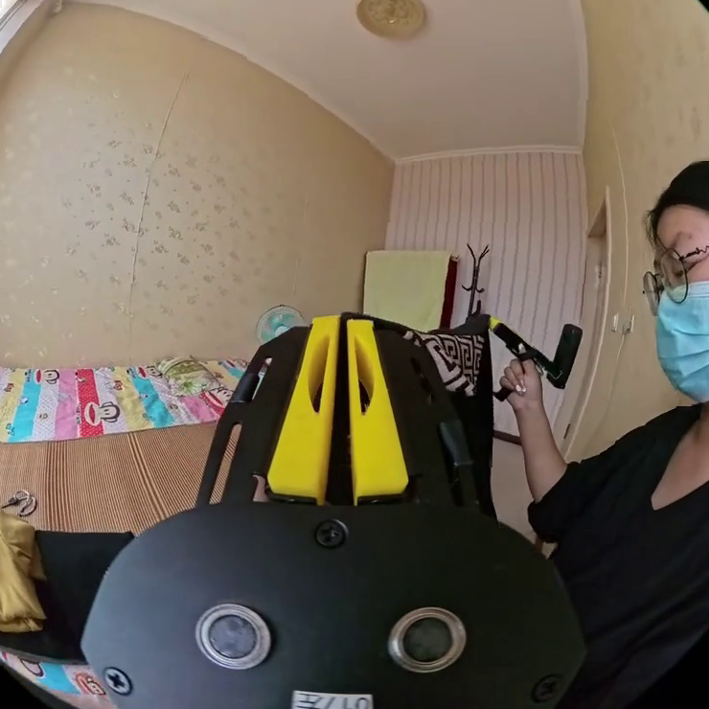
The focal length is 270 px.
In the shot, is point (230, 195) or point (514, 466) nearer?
point (230, 195)

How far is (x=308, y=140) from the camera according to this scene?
187.1 centimetres

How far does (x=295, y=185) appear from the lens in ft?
6.333

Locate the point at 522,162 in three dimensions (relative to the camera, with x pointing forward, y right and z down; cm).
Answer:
(205.6, 180.7, -193.1)

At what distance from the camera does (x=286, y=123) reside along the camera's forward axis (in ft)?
5.423

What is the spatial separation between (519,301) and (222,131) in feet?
9.459

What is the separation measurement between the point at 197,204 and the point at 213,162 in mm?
322

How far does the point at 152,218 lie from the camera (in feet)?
3.965

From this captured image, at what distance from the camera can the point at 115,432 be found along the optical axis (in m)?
0.788

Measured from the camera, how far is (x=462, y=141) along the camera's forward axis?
2.198 meters

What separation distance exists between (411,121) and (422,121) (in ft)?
0.352

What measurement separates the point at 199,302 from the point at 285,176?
3.959 ft

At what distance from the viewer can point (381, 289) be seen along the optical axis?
278.2cm

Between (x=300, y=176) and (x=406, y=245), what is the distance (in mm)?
1476

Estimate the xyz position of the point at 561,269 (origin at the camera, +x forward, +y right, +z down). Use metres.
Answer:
(2.031, 1.958, -0.727)

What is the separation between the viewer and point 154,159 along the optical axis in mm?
1067

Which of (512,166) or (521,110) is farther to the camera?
(512,166)

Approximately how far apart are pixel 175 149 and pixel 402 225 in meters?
2.491

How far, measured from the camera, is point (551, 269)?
6.858ft

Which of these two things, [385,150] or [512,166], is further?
[385,150]

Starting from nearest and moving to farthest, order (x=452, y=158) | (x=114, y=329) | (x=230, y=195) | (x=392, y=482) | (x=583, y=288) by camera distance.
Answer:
(x=392, y=482) → (x=114, y=329) → (x=230, y=195) → (x=583, y=288) → (x=452, y=158)

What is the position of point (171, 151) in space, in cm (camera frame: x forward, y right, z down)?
(112.0, -113.4, -121.8)

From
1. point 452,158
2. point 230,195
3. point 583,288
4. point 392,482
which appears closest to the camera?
point 392,482
